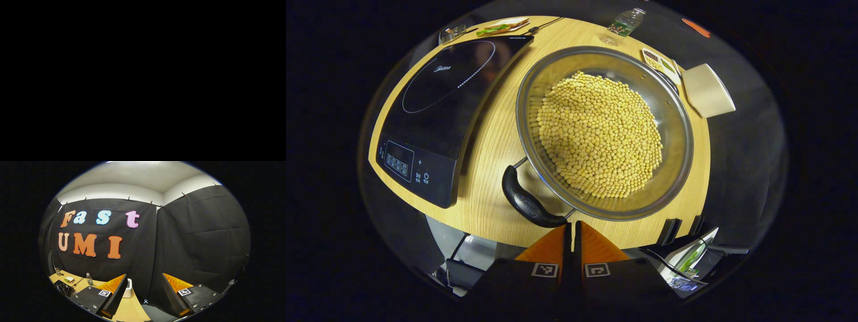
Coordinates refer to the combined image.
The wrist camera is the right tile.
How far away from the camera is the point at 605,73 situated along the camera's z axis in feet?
0.628

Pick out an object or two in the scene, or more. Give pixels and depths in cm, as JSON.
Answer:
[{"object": "table", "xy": [491, 134], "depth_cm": 17.1}]

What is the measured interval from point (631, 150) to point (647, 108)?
10.3 cm

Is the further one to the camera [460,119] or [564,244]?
[460,119]

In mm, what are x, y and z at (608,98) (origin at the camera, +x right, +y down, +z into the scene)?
(59, -116, 197)

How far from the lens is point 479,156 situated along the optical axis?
0.541ft

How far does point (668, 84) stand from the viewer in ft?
0.536

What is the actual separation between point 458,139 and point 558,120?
5.11 inches

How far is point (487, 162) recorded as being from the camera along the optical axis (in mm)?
168

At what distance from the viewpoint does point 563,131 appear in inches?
6.97

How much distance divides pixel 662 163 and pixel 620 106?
126 millimetres

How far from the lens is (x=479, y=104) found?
13.0cm

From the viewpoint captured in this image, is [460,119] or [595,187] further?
[595,187]

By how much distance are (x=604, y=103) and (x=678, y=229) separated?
0.351 meters

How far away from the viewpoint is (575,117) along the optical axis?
183 millimetres

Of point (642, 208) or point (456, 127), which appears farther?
point (642, 208)

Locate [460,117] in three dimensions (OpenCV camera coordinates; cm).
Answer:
(-13.3, -6.0, 12.1)

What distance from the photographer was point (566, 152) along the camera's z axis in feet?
0.582
